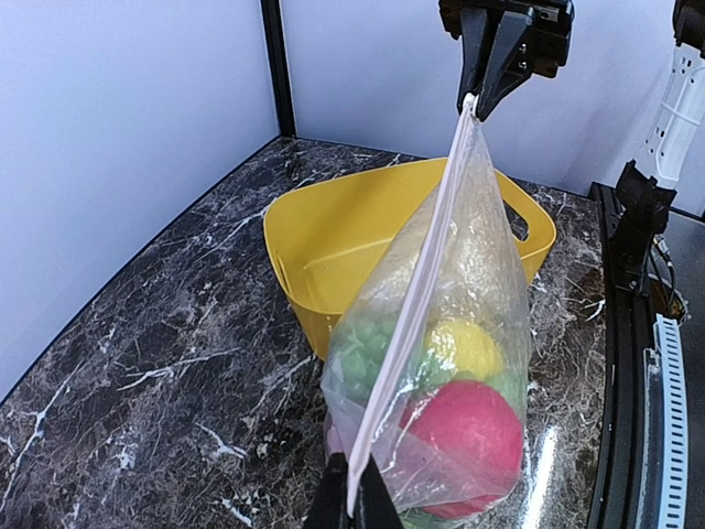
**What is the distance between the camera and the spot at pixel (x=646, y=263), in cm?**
45.1 cm, roughly.

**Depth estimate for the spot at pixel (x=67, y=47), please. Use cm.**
Somewhere near 37.1 cm.

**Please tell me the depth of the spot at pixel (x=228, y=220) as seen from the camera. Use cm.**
Close to 62.3 cm.

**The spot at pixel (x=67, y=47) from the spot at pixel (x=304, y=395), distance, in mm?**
Around 565 mm.

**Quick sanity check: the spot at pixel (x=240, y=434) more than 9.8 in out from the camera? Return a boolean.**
true

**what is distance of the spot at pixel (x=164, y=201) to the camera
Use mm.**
It's 632 mm away.

